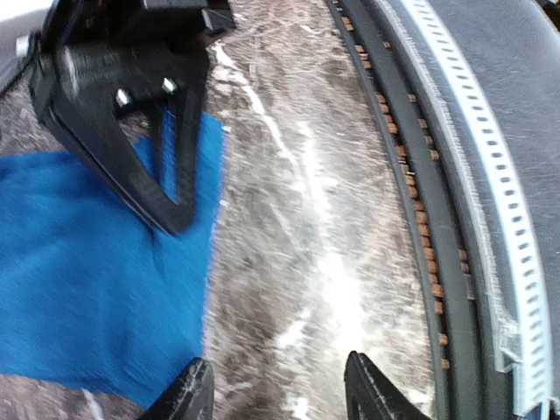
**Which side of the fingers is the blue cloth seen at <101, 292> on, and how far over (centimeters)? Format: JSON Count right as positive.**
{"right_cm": -9.1}

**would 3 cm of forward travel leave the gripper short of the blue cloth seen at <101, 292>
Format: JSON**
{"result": true}

